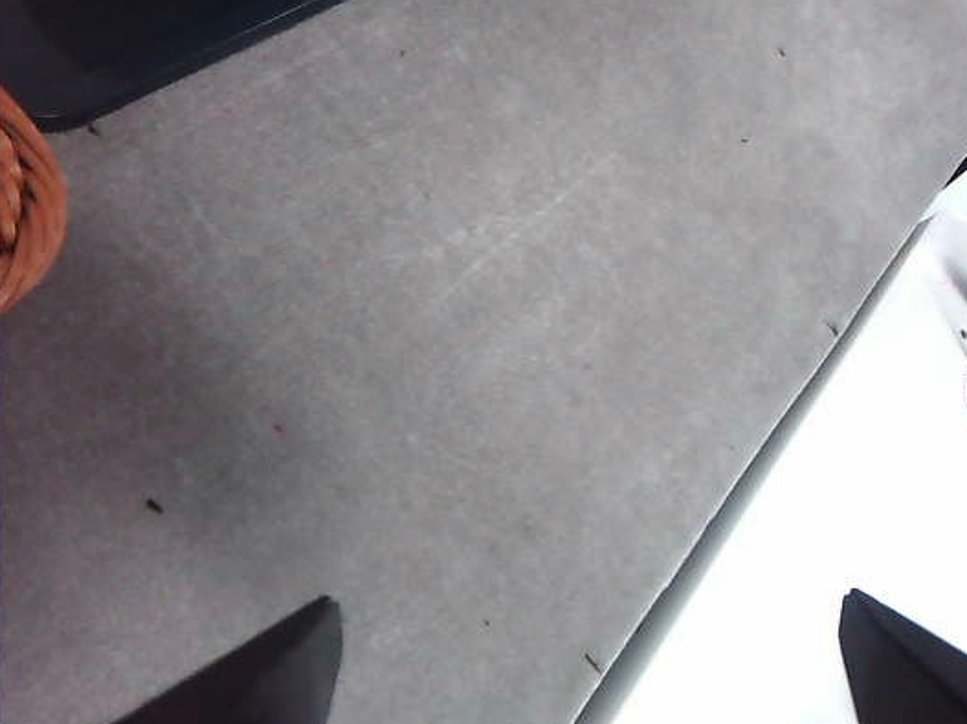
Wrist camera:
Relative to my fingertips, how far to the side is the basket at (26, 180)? For the basket at (26, 180): 13.5 centimetres left.
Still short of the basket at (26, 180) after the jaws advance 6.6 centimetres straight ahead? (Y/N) Y
